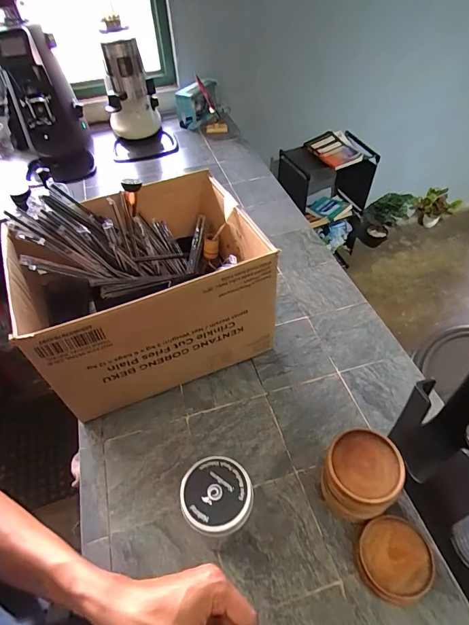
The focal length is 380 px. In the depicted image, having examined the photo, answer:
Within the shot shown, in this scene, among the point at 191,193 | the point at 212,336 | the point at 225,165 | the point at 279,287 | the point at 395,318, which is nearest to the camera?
the point at 212,336

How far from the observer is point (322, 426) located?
25.69 inches

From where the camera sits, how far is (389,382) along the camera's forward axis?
2.309ft

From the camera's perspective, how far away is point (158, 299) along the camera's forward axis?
53.4 cm

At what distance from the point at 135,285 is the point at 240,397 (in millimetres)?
285

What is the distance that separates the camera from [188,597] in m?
0.329

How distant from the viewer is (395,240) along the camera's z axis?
2.367 metres

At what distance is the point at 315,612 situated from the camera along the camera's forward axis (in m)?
0.491

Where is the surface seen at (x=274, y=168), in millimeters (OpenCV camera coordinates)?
(209, -756, 1982)

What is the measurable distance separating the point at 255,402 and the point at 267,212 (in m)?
0.628

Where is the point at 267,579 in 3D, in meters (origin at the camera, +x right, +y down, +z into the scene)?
(0.045, 0.364, 0.514)

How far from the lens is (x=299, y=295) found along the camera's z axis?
863 mm

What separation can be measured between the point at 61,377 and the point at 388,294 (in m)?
1.843

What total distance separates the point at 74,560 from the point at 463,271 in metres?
2.341

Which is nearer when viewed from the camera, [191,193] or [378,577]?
[378,577]

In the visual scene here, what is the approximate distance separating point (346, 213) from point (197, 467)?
1.732 meters

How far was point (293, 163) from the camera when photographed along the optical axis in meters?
1.814

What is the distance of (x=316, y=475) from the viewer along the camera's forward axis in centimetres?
59.5

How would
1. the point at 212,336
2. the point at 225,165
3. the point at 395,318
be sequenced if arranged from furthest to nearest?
the point at 395,318, the point at 225,165, the point at 212,336

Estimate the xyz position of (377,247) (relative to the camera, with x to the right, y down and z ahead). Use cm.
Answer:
(90.2, -40.9, 237.8)

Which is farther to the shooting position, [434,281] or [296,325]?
[434,281]

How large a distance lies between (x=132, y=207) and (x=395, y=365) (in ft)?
1.965

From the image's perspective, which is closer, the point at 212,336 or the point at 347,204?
the point at 212,336
